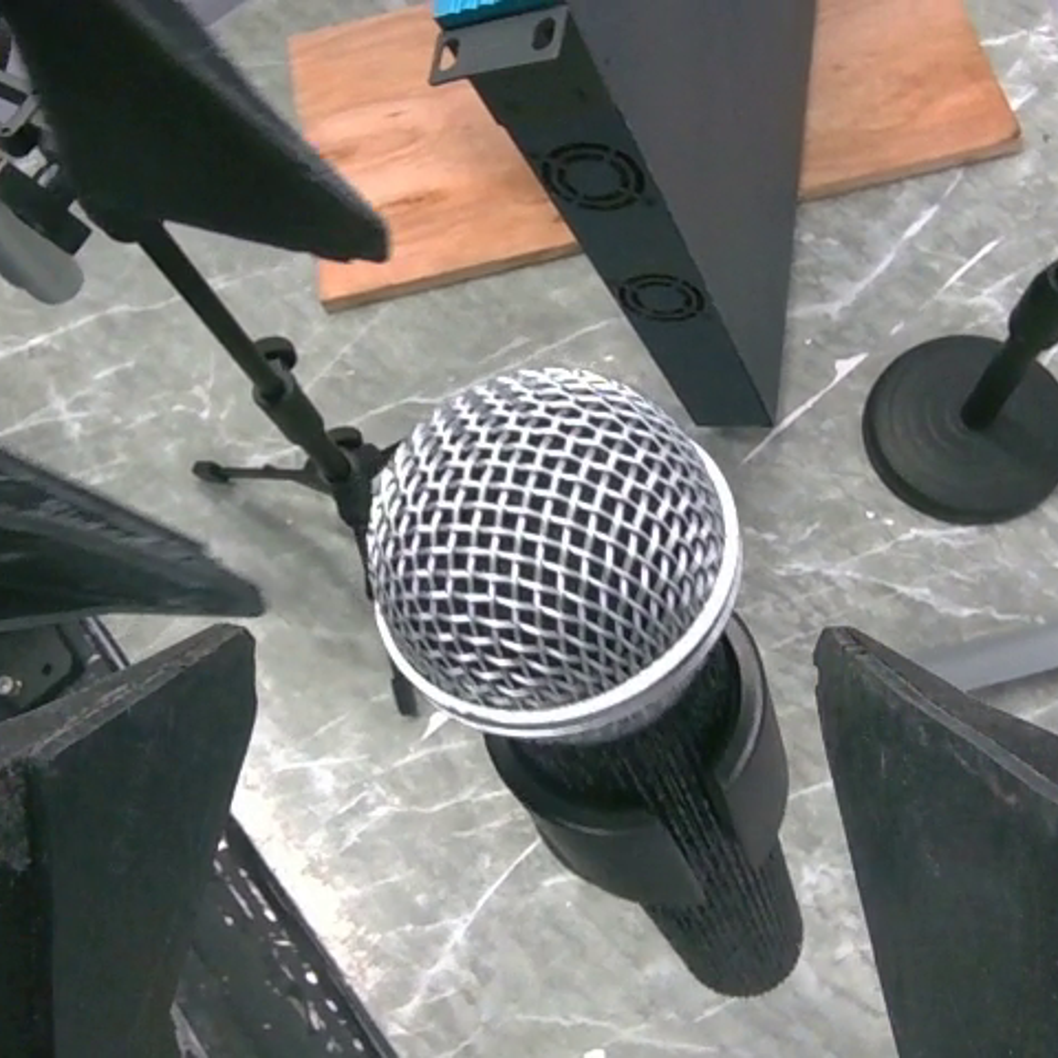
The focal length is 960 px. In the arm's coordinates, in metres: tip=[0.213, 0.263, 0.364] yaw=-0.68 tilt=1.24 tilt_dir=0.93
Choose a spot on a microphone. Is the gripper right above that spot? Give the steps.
Microphone: at (552, 534)
Spot straight below the gripper: (529, 644)
Error right in the image ≈ 0.008 m
Error up in the image ≈ 0.005 m
Image right, in the arm's axes = (cos(yaw), sin(yaw)) = (cos(-0.68), sin(-0.68)) = (0.778, -0.629)
Image up, in the arm's axes = (-sin(yaw), cos(yaw)) = (0.629, 0.778)
Move = error right · image right + error up · image up = 0.008 · (0.778, -0.629) + 0.005 · (0.629, 0.778) = (0.009, -0.001) m
Goal = tip + move = (0.213, 0.263) + (0.009, -0.001) = (0.222, 0.262) m
Distance to move = √(0.009² + (-0.001)²) = 0.009 m
Lined up (within 0.02 m)? 0.009 < 0.02, so yes
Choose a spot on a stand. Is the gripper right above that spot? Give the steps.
Stand: at (966, 424)
Spot straight below the gripper: (529, 644)
Error right in the image ≈ 0.182 m
Error up in the image ≈ 0.197 m
Image right, in the arm's axes = (cos(yaw), sin(yaw)) = (cos(-0.68), sin(-0.68)) = (0.778, -0.629)
Image up, in the arm's axes = (-sin(yaw), cos(yaw)) = (0.629, 0.778)
Move = error right · image right + error up · image up = 0.182 · (0.778, -0.629) + 0.197 · (0.629, 0.778) = (0.266, 0.039) m
Goal = tip + move = (0.213, 0.263) + (0.266, 0.039) = (0.479, 0.302) m
Distance to move = √(0.266² + 0.039²) = 0.269 m
Lined up (within 0.02 m)? 0.269 ≥ 0.02, so no
